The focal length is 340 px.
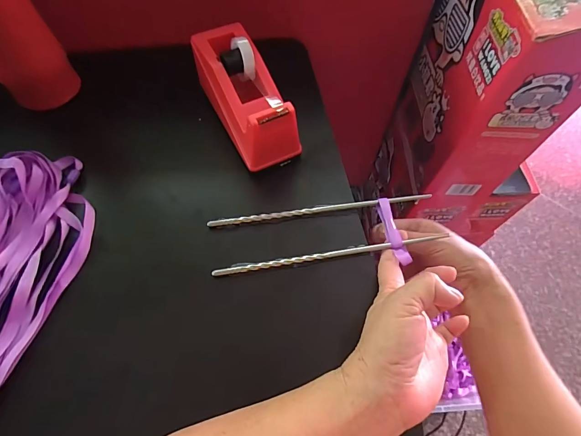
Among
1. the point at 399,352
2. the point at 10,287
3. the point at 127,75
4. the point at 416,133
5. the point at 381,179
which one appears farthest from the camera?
the point at 381,179

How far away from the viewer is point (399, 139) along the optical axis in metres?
0.633

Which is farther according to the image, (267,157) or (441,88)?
(441,88)

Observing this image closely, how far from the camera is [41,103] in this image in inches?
14.95

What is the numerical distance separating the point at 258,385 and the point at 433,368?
147mm

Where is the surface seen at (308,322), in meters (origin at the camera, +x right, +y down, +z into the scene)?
(0.017, 0.097, 0.319)

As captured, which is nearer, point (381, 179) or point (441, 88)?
point (441, 88)

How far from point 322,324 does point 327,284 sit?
0.037 meters

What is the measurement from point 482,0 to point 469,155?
0.175 metres

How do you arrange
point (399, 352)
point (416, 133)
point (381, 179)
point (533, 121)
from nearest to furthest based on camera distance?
point (399, 352) < point (533, 121) < point (416, 133) < point (381, 179)

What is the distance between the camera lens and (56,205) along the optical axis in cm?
32.8

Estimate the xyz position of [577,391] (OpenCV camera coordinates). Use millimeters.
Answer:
(829, 502, 997)

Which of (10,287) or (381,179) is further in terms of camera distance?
(381,179)

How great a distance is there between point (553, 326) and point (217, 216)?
3.962 ft

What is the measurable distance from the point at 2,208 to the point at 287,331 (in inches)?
11.40

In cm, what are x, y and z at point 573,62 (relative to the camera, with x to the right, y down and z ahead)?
(26.4, -14.5, 32.2)

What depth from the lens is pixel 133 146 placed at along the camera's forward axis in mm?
515

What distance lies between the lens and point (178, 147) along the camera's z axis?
1.813 feet

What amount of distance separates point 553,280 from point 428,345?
1190 millimetres

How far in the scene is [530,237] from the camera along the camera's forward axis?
1.236 m

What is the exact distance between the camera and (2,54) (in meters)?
0.339

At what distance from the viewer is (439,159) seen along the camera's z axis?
1.573 ft

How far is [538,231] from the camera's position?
4.095 feet
